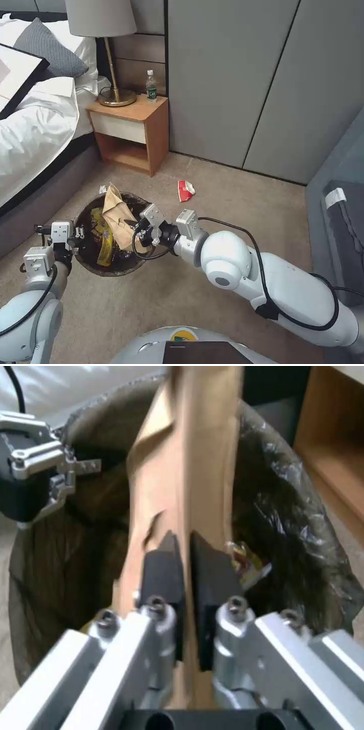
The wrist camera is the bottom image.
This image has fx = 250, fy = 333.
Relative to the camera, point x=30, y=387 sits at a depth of 59.1 centimeters.
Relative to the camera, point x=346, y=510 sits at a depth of 77.9 centimeters.
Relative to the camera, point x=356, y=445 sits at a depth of 88.6 centimeters.
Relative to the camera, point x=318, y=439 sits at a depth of 92.1 centimeters.
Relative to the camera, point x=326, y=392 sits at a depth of 83.4 centimeters.
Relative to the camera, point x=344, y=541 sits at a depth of 73.7 centimeters.
